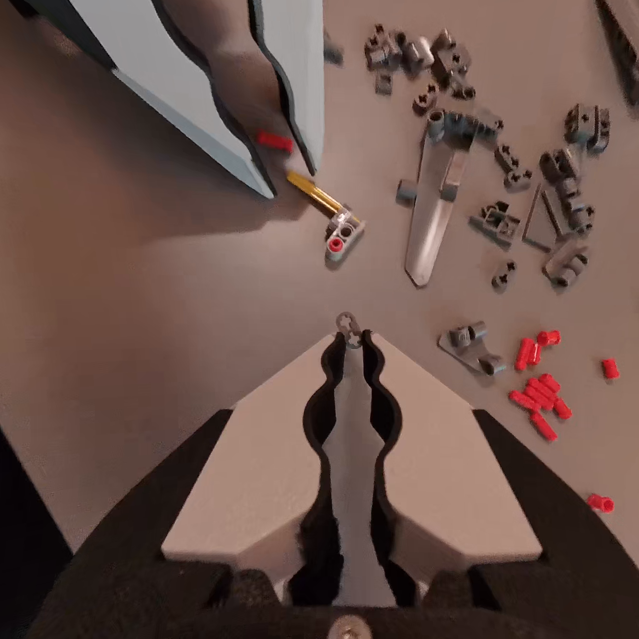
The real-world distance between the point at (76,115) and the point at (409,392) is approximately eighteen centimetres.
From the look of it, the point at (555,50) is twenty-two centimetres from the camera.
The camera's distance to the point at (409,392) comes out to ten centimetres.
